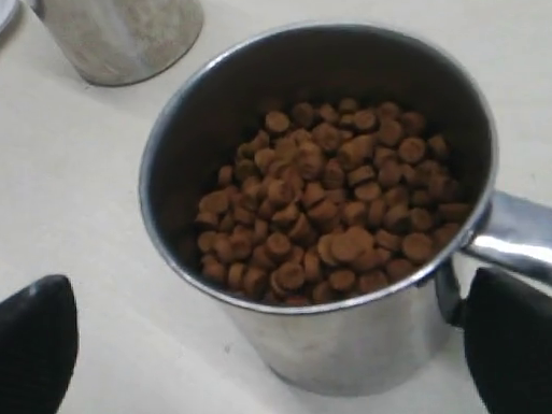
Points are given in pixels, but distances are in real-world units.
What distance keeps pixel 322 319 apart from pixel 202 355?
3.69 inches

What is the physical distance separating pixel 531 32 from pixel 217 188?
165 millimetres

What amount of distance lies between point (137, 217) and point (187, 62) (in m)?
0.096

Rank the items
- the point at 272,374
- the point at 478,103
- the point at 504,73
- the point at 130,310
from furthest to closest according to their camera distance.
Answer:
the point at 504,73, the point at 130,310, the point at 272,374, the point at 478,103

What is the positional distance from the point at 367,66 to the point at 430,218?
0.047 metres

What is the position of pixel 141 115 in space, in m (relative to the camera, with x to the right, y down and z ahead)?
(-0.068, -0.046, 0.264)

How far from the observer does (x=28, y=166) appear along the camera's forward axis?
26.1 centimetres

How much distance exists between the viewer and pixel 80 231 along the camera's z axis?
23.1 cm

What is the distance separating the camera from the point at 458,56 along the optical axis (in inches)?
9.38

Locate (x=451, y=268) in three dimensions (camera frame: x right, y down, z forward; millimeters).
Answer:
(37, 13, 116)

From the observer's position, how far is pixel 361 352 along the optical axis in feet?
0.422

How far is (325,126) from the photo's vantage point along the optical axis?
156 mm

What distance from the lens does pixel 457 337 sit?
0.174 metres

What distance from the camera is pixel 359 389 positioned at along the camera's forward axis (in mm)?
162

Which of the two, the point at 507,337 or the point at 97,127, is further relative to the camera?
the point at 97,127

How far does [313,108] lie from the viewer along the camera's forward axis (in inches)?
6.46

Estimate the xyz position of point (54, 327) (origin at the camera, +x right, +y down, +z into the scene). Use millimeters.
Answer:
(-44, 24, 106)

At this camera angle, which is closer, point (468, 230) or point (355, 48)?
point (468, 230)

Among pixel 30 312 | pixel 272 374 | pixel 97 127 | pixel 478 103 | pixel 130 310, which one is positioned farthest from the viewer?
pixel 97 127

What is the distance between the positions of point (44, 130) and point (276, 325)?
210 millimetres

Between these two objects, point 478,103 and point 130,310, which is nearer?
point 478,103

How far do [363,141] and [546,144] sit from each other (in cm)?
9.5

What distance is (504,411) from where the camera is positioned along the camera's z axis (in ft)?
0.352
